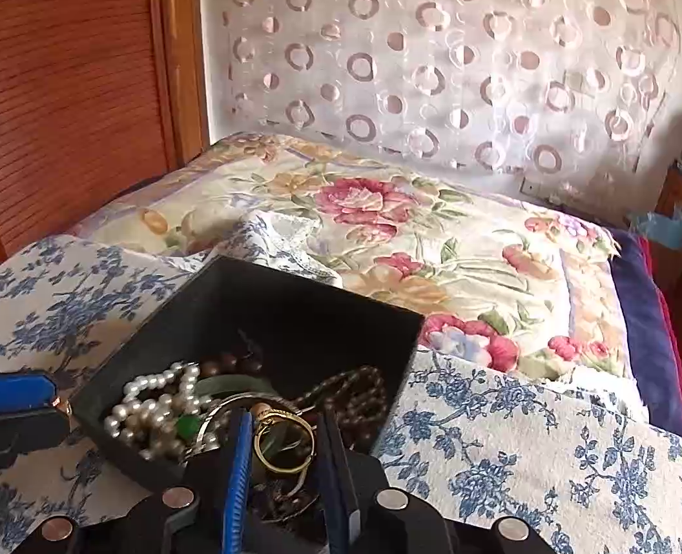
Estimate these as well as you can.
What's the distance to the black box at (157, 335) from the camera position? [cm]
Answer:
19.2 cm
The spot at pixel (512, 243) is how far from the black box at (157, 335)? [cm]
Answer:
97.1 cm
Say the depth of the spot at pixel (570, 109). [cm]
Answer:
151.9 cm
